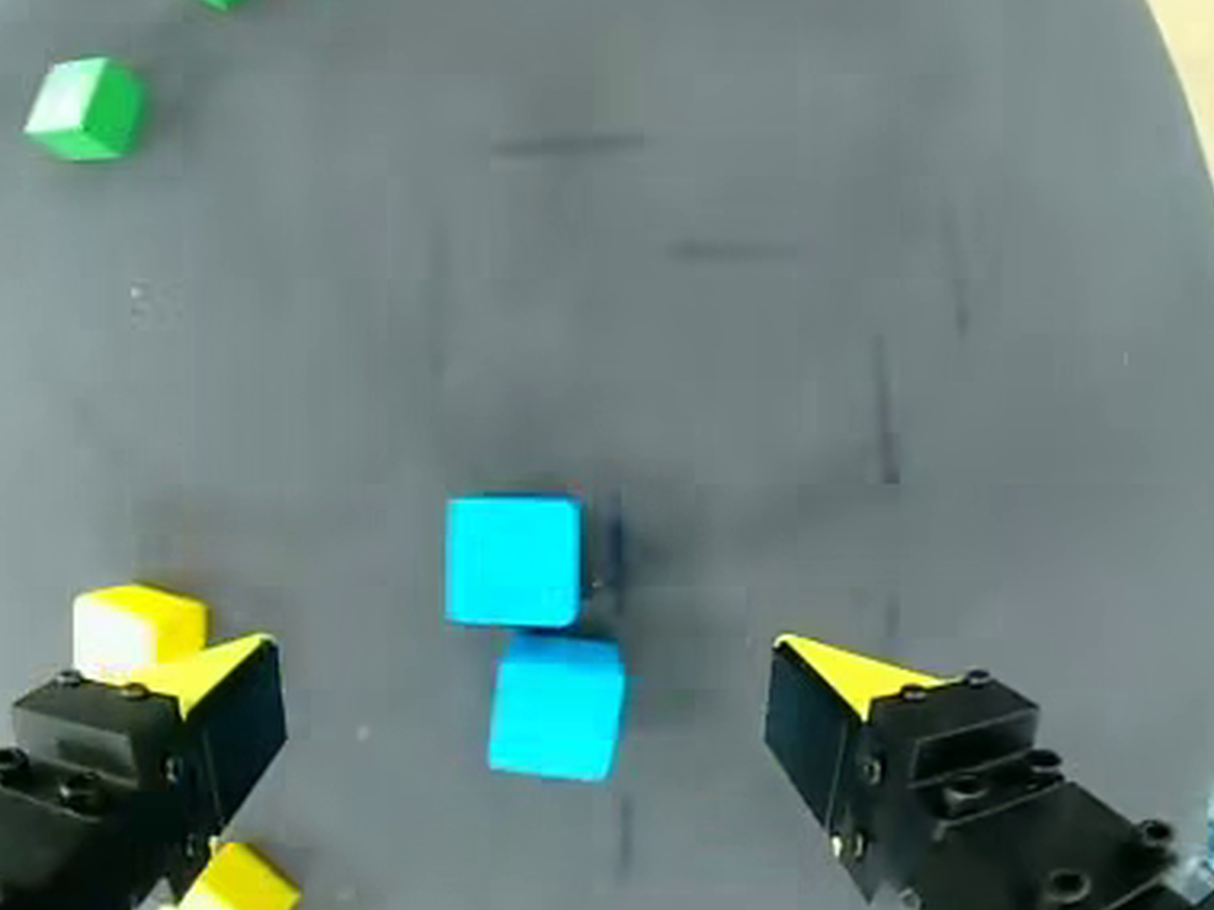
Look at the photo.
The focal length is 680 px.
Is the width of the blue cube seen at (510, 546) above 6 centimetres? Answer in JSON.
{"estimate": false}
